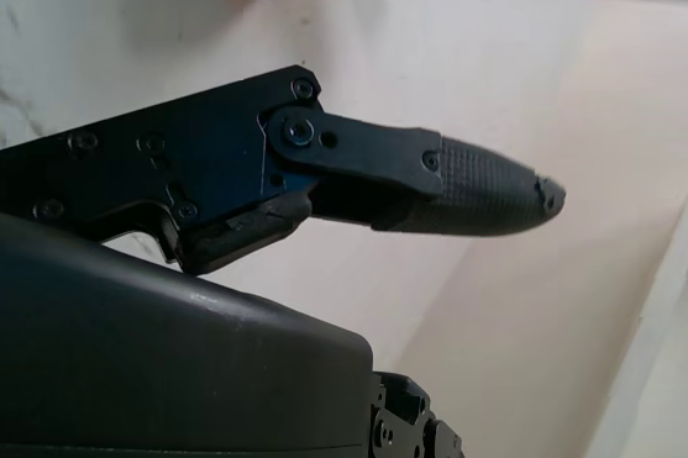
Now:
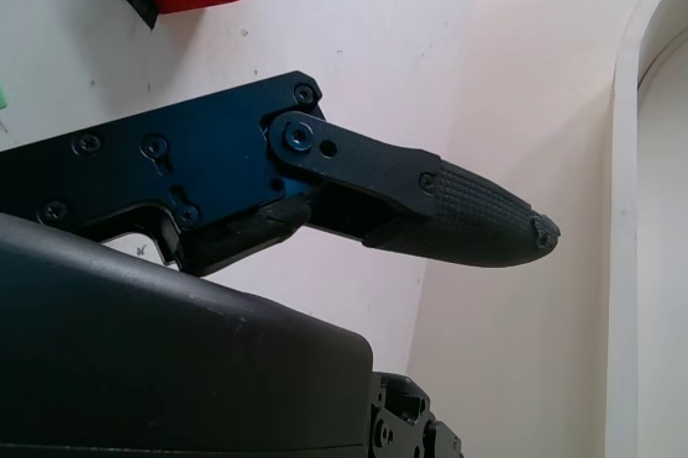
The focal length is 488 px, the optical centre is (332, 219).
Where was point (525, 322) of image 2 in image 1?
[491, 423]
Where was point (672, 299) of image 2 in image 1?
out of view
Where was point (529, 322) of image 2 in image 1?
[495, 424]
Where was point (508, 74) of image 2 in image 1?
[578, 174]
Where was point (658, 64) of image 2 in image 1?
out of view
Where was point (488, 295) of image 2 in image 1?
[466, 379]
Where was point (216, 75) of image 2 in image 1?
[258, 52]
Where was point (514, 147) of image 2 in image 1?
[554, 247]
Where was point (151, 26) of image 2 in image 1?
out of view
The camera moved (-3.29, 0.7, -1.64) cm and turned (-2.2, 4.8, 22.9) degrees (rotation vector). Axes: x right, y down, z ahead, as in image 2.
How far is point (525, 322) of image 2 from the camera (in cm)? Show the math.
In image 1: (491, 423)
Lens distortion: small
With the camera's turn undone = (491, 423) rotated by (2.2, -4.8, -22.9) degrees = (506, 330)
Shift in x = 506 - 525 = -19 px
Pixels from centre = 506 - 332 = 174 px
Depth = (focal length * move right - pixels from centre * move ahead) / shift = (488 * (-3.29) - 174 * (-1.64)) / (-19) = (-1605.52 - (-285.36)) / (-19) = -1320.16 / (-19) = 69.5 cm
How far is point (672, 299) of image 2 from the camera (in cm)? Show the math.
In image 1: out of view, so can't triangulate
Estimated depth: about 73.4 cm
